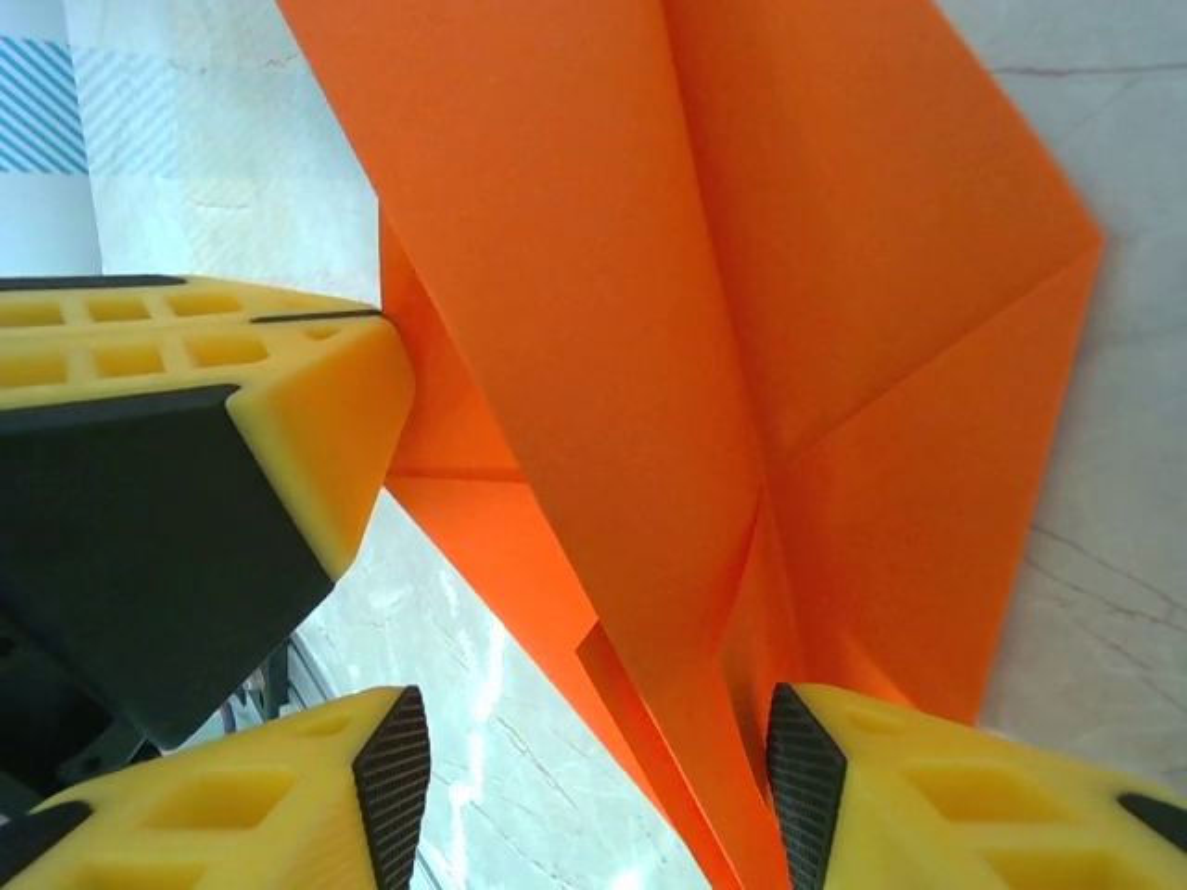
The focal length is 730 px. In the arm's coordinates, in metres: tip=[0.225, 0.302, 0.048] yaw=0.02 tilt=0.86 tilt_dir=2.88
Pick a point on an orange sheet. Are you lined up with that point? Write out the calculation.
Orange sheet: at (739, 267)
Where the gripper would land, going straight down: (665, 684)
Gap right in the image ≈ -0.007 m (measured parallel to the ground, though from here the point appears right of the landing spot)
Gap up in the image ≈ 0.055 m
Image right, in the arm's axes = (cos(yaw), sin(yaw)) = (cos(0.02), sin(0.02)) = (1.000, 0.020)
Image up, in the arm's axes = (-sin(yaw), cos(yaw)) = (-0.020, 1.000)
Move = gap right * image right + gap up * image up = -0.007 * (1.000, 0.020) + 0.055 * (-0.020, 1.000) = (-0.008, 0.055) m
Goal = tip + move = (0.225, 0.302) + (-0.008, 0.055) = (0.217, 0.357) m
Length of the move = sqrt((-0.008)^2 + 0.055^2) = 0.056 m
Lined up (within 0.02 m)? 0.056 >= 0.02, so no
